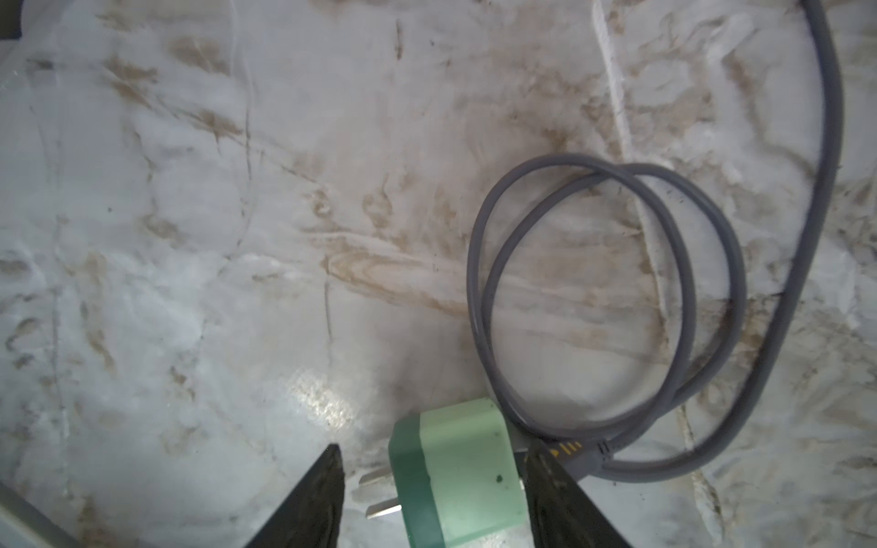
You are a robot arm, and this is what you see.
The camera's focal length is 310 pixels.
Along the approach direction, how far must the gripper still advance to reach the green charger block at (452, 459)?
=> 0.3in
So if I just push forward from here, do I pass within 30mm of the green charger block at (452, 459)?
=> yes
